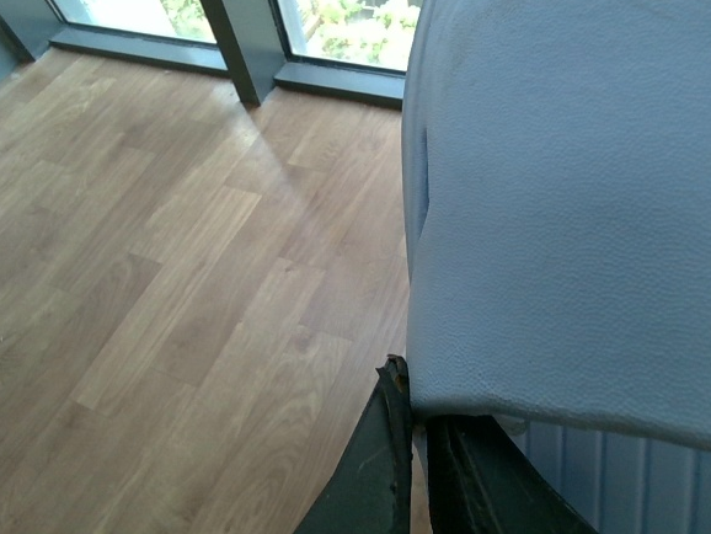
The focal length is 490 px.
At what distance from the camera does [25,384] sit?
921mm

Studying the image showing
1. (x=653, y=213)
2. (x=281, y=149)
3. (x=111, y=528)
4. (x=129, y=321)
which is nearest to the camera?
(x=653, y=213)

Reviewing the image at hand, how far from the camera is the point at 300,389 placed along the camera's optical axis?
2.686 feet

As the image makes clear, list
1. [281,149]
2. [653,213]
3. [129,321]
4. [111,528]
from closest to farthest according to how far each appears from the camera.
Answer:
[653,213] → [111,528] → [129,321] → [281,149]

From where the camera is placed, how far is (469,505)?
66 millimetres

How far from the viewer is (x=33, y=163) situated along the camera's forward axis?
4.318 ft

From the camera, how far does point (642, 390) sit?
0.063m

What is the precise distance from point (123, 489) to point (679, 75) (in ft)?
2.954

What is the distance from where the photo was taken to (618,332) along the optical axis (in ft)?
0.215

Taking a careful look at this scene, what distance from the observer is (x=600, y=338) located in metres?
0.066

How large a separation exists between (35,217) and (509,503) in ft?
4.529

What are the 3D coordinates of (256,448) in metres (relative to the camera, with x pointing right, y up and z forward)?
(-0.155, -0.284, 0.771)

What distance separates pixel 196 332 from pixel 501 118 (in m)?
0.911

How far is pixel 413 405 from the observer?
80 mm

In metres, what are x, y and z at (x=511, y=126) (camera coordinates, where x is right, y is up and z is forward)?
(0.026, 0.023, 0.080)

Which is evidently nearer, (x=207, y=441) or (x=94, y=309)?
(x=207, y=441)

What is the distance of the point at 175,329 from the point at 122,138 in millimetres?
665

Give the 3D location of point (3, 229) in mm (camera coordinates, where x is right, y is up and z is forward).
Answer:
(-840, 89, 1181)

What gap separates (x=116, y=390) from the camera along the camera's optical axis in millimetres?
880

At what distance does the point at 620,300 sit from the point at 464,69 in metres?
0.050

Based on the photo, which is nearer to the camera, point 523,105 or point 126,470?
point 523,105

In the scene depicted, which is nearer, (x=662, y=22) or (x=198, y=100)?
(x=662, y=22)
